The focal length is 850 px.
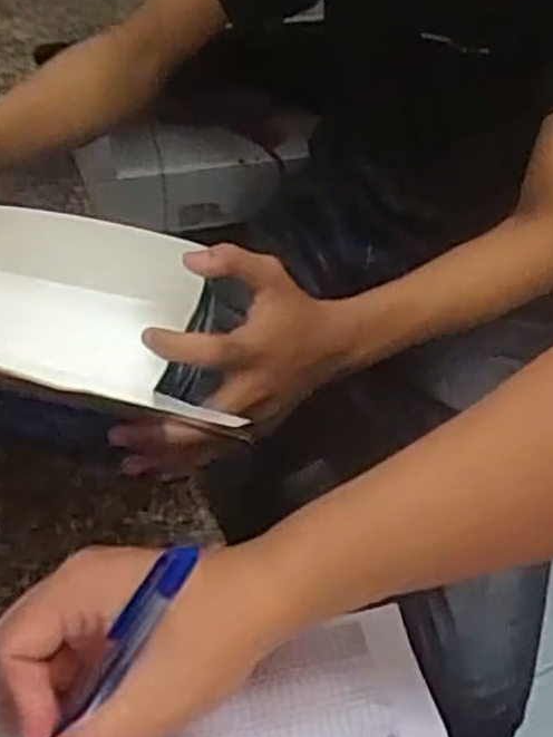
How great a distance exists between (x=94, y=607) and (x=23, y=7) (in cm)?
77.3

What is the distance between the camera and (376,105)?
1213 millimetres

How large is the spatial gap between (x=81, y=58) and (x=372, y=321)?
1.084 ft

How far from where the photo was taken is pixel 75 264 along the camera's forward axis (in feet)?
1.930

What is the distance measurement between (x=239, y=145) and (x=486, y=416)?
0.840m

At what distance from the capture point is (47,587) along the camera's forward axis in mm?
391

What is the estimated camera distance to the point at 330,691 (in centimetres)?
46.0

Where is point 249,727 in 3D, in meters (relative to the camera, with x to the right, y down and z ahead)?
(-0.013, 0.174, 0.446)

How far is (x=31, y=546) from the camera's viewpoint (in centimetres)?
51.4

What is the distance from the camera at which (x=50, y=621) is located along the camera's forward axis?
0.382m

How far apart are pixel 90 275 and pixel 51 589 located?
0.260m

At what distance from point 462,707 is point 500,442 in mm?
460

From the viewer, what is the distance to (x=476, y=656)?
0.785 metres

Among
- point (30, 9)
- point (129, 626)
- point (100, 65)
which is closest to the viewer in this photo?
point (129, 626)

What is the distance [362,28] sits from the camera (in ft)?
3.488

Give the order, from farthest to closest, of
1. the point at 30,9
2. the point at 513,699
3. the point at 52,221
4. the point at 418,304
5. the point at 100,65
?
the point at 30,9 > the point at 513,699 > the point at 100,65 > the point at 418,304 > the point at 52,221

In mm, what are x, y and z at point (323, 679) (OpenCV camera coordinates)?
(25, 158, 463)

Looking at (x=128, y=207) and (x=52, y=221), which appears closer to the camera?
(x=52, y=221)

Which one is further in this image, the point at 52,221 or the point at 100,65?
the point at 100,65

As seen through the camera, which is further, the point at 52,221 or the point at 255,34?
the point at 255,34

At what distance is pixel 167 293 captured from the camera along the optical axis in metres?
0.593

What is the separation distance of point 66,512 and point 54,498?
0.042 feet

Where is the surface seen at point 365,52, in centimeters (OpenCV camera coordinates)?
(12.0, -42.8, 110.5)
